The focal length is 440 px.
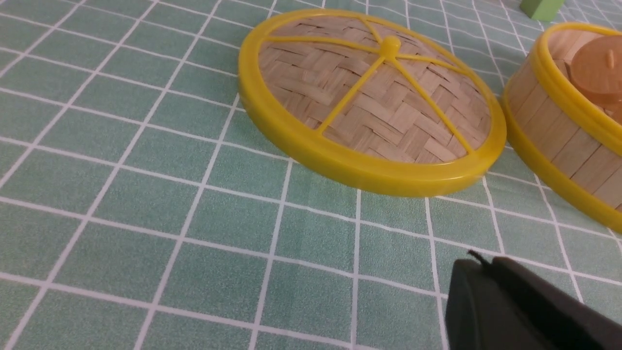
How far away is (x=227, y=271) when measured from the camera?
22.4cm

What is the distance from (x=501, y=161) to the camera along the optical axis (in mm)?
350

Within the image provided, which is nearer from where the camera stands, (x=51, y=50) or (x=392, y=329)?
(x=392, y=329)

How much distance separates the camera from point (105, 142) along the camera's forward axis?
0.860 feet

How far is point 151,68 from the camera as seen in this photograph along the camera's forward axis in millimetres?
318

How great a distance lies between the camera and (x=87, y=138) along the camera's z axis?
26.1cm

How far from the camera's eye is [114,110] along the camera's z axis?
11.08 inches

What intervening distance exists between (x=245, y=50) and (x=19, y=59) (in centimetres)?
15.0

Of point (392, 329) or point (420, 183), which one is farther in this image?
point (420, 183)

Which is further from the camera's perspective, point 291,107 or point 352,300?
point 291,107

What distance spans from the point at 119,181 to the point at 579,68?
0.39 meters

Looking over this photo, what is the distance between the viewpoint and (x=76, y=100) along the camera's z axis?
10.98 inches

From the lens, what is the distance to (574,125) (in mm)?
318

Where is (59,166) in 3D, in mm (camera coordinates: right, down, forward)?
(-140, -8, 242)

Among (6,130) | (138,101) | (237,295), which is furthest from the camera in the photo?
(138,101)

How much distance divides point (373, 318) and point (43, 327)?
0.15m

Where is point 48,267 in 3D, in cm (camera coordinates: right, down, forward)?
(-12.3, 4.0, 20.4)

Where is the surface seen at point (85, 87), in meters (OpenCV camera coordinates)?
(-0.149, -0.061, 0.288)

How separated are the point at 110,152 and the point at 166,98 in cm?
6.1

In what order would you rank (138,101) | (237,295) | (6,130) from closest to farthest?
(237,295) < (6,130) < (138,101)

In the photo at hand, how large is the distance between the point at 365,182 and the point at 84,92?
0.19 metres

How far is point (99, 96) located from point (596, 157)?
1.123ft

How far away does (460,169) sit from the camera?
30.2 cm
